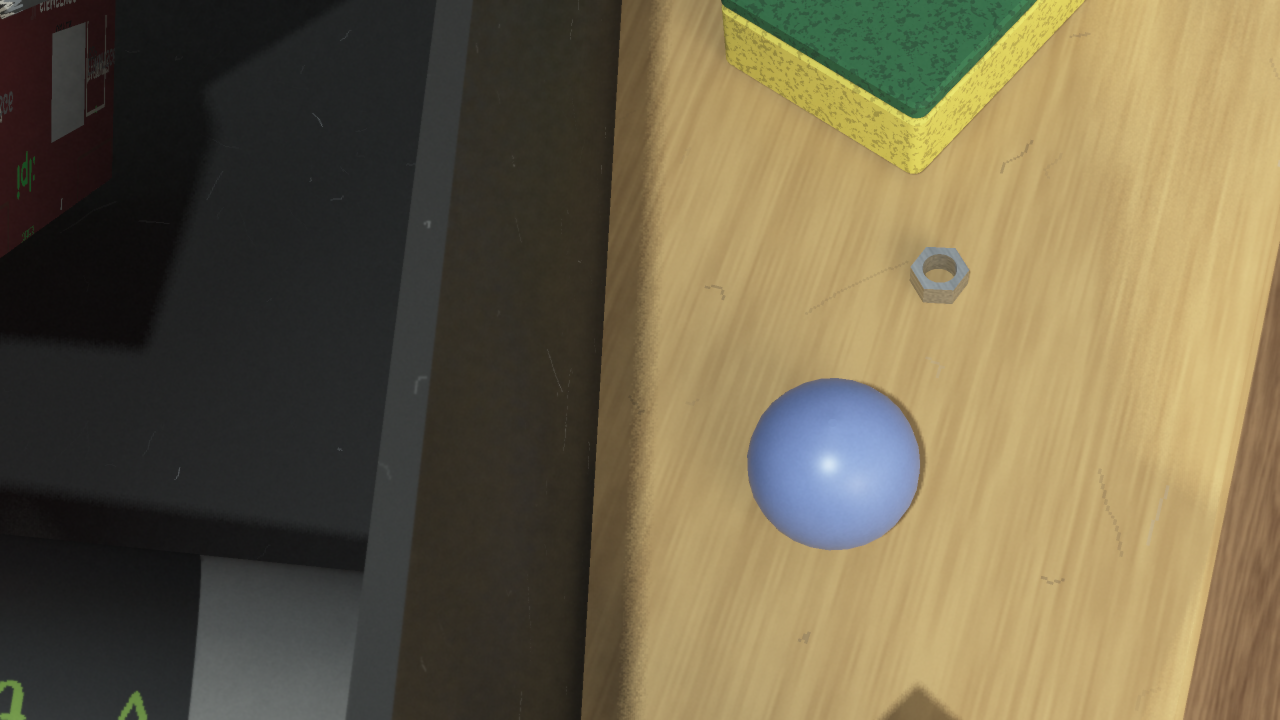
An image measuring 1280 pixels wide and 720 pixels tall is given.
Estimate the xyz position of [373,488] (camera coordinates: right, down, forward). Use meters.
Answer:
(-0.066, 0.032, 0.439)

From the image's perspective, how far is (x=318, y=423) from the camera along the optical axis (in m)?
0.450

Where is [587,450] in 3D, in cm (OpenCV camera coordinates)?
(-1.3, 2.2, 42.5)

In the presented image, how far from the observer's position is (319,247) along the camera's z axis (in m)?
0.478

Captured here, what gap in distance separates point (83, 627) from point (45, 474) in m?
0.159

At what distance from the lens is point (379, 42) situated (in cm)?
51.3

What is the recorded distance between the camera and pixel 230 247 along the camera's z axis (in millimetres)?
481

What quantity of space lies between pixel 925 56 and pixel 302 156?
0.173 m

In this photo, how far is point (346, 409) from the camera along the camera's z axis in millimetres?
451

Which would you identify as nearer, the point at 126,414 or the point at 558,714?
the point at 558,714

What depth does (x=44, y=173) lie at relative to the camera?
422 millimetres

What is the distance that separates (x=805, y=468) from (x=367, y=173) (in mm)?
166

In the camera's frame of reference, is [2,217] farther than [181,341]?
No

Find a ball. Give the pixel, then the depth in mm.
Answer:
[833, 464], 391 mm

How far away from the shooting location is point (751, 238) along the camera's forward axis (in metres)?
0.469

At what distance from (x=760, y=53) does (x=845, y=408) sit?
5.05 inches

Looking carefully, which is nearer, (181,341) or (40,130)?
(40,130)

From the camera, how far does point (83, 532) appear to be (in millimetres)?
440
